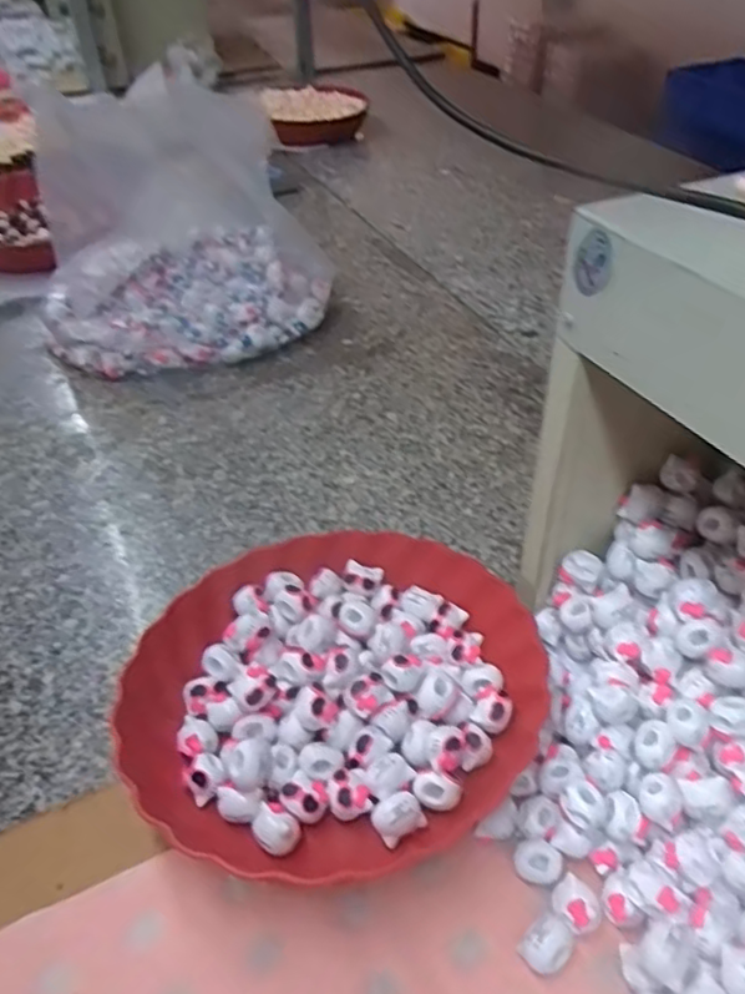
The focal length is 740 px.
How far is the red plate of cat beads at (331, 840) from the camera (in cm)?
46.2
